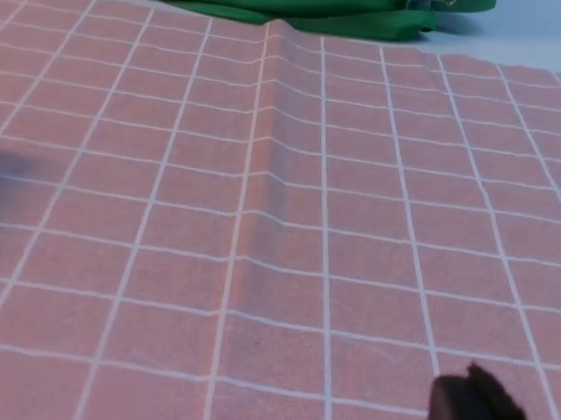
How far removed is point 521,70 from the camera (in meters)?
0.668

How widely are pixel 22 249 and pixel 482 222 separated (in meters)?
0.261

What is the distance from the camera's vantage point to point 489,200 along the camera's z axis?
0.479 m

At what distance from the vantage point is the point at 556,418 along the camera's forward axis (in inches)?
13.04

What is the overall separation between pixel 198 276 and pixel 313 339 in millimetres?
65

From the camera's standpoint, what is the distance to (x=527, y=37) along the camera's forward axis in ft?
2.446

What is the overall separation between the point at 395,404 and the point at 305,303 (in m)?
0.068

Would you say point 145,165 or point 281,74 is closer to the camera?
point 145,165

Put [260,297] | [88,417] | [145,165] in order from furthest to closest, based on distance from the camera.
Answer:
1. [145,165]
2. [260,297]
3. [88,417]

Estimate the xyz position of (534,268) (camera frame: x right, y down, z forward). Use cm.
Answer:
(13.9, 3.2, 42.4)

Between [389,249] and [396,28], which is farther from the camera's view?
[396,28]

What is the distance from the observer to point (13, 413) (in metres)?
0.283

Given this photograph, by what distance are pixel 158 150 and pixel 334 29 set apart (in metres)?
0.273

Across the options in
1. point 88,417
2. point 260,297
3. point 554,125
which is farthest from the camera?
point 554,125

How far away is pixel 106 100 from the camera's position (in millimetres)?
504

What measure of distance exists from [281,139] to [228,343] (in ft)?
0.648

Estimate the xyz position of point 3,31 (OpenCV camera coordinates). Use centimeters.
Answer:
(-20.7, -13.4, 56.9)

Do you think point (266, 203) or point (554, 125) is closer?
point (266, 203)

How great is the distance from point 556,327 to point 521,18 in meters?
0.494

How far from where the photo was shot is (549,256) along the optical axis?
43.6 centimetres

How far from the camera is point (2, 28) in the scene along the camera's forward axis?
1.876ft

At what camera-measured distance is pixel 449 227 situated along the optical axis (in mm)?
445

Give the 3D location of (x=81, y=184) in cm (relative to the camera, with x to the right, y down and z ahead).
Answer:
(-11.0, -1.4, 41.9)
